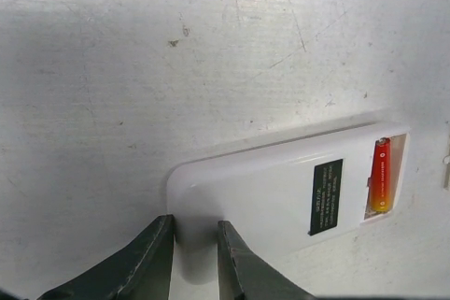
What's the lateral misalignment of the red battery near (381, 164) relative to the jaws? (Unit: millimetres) I'd say 95 millimetres right.
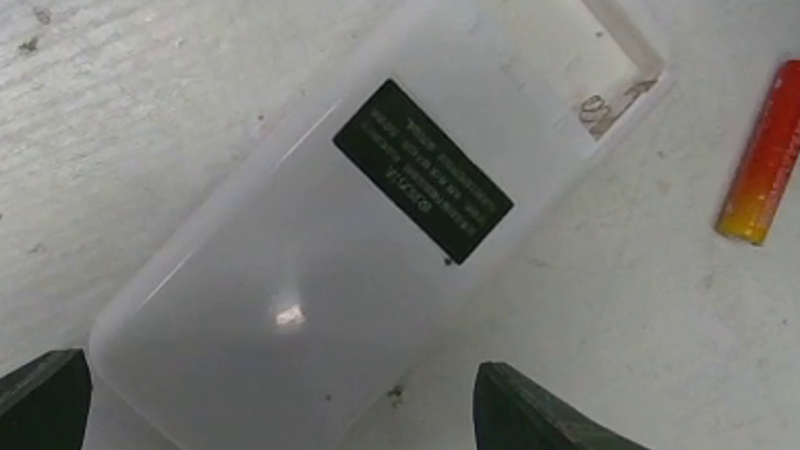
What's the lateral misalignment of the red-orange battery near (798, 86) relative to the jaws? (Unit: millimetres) I'd say 119 millimetres right.
